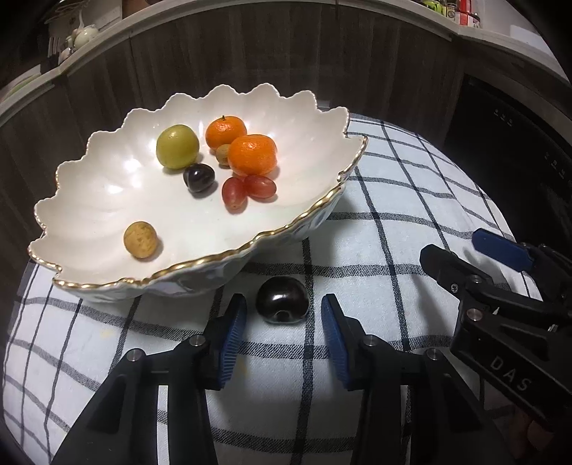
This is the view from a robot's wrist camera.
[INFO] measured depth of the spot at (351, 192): 19.1 centimetres
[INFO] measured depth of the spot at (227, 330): 8.5 centimetres
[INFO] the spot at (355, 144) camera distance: 12.4 centimetres
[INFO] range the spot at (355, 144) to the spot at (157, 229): 15.9 centimetres
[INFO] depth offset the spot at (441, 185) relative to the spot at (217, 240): 4.7 centimetres
